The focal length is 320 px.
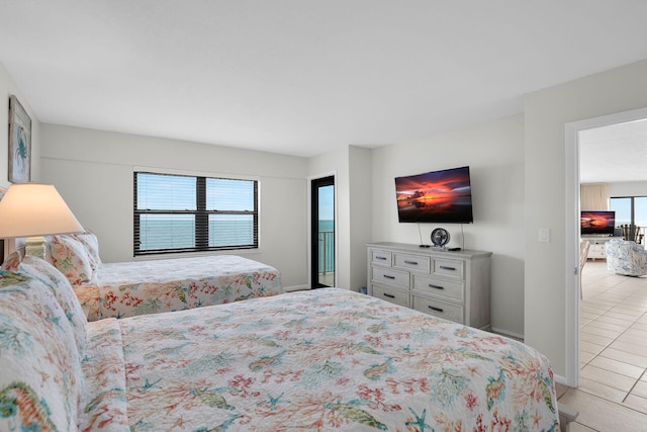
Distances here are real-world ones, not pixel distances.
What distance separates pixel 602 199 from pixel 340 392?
1125 cm

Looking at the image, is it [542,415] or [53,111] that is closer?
[542,415]

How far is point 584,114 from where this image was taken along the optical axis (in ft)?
8.02

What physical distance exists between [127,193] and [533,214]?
4.58 m

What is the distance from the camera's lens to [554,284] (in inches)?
103

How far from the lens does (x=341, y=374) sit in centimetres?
116

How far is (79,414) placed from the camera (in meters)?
0.90

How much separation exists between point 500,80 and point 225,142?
3488mm

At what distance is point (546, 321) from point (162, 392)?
2873 millimetres

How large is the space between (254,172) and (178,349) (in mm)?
4027

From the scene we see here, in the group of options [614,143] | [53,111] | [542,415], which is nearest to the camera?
[542,415]

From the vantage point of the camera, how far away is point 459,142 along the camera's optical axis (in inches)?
154

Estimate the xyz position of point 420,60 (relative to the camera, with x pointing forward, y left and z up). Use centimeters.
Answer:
(224, -67, 109)

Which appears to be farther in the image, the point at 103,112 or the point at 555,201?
the point at 103,112

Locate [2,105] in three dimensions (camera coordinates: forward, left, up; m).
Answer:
(2.36, 2.36, 0.81)

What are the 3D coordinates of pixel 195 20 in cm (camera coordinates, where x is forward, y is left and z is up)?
(180, 72, 110)

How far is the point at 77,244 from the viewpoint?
271 cm

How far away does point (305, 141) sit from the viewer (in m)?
4.52

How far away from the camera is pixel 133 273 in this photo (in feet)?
10.1

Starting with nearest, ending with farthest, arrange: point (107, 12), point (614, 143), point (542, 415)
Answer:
point (542, 415)
point (107, 12)
point (614, 143)

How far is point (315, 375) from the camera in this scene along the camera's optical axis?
3.79 feet

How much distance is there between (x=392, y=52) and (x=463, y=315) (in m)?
2.68

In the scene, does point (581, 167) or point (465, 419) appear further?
point (581, 167)
